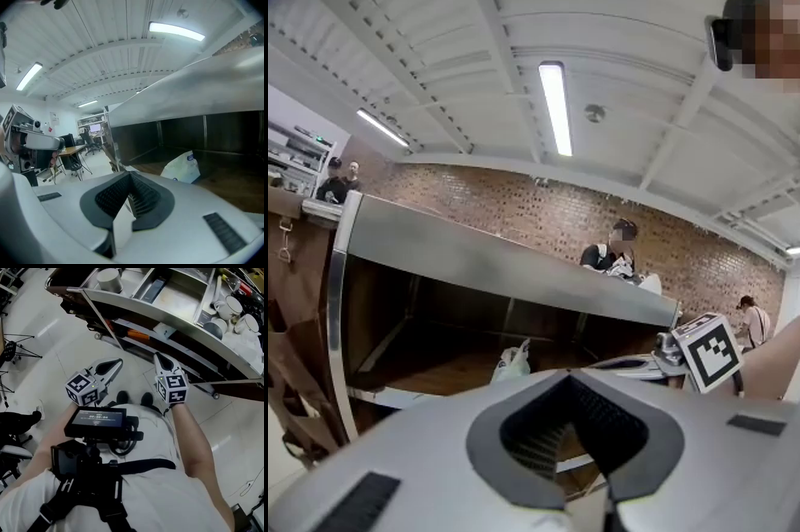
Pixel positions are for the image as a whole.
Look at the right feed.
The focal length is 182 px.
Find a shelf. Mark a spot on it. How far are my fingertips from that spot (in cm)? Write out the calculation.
Where the fingertips would meet: pixel (566, 365), depth ≈ 11.0 cm
Shelf: pixel (488, 270), depth ≈ 24.2 cm
Ahead = object depth − fingertip depth = 24.2 − 11.0 = 13.2 cm
Right of the fingertips ≈ -9.9 cm
Down from the fingertips ≈ -7.0 cm
Distance = √(ahead² + right² + down²) = √(13.2² + (-9.9)² + (-7.0)²) = 17.9 cm
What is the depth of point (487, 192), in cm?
259.9
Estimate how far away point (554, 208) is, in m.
2.553
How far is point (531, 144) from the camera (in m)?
2.137
